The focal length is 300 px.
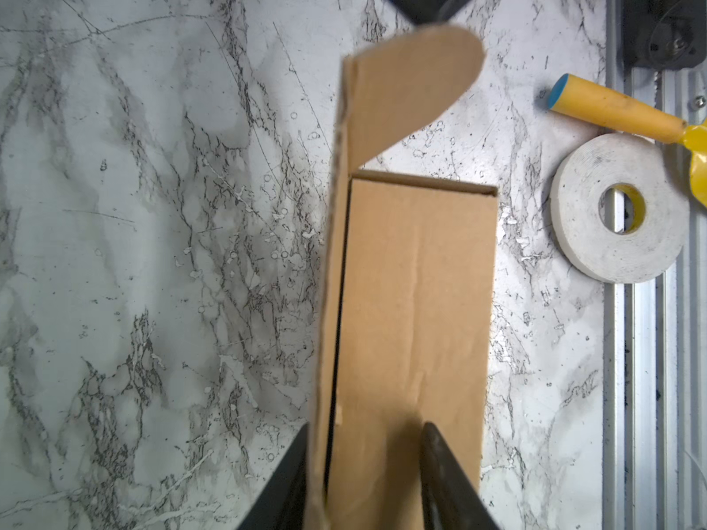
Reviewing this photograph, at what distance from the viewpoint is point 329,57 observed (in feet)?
0.83

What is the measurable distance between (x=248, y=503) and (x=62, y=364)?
0.575ft

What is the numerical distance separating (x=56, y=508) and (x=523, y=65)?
1.652 ft

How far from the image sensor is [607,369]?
0.25m

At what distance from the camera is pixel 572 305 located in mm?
247

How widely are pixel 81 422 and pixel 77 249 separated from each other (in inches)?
4.90

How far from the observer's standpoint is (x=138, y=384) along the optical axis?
0.24 m

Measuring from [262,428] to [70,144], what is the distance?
0.26m

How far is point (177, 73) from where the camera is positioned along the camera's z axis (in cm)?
25.0

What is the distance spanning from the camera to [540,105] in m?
0.26

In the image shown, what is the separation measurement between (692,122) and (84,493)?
0.58m

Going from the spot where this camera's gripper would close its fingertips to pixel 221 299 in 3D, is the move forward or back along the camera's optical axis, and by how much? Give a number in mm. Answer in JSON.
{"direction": "forward", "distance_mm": 149}

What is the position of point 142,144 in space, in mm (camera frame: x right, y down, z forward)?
(-167, -90, 247)

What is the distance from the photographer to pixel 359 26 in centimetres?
25.6

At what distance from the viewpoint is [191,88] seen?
250 millimetres

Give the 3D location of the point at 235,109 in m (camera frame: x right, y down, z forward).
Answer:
(-0.095, -0.118, 0.250)

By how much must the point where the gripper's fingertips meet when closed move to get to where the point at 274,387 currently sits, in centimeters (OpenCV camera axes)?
(-6.6, 3.9, 14.6)

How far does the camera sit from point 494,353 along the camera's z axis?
244 mm

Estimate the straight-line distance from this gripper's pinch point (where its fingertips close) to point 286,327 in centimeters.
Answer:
15.9

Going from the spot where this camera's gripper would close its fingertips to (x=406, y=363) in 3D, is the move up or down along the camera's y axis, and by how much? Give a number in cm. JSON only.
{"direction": "up", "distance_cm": 2.5}

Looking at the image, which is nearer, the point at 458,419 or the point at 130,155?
the point at 458,419

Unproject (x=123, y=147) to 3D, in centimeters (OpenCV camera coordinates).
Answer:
(-18.2, -8.7, 24.6)

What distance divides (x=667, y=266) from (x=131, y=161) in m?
0.45

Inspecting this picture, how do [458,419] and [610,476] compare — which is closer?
[458,419]

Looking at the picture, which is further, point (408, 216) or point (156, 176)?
point (156, 176)
